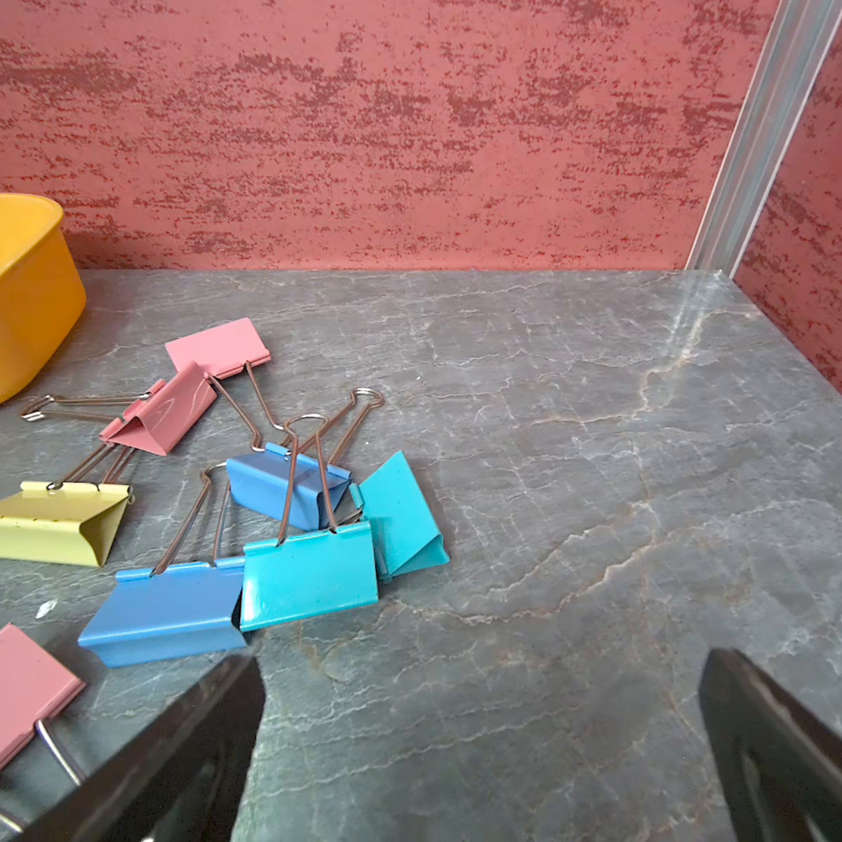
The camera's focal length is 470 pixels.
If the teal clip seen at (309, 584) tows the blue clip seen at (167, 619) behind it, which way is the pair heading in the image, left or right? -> right
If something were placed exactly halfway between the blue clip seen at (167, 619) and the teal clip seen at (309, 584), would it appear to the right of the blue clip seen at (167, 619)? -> yes
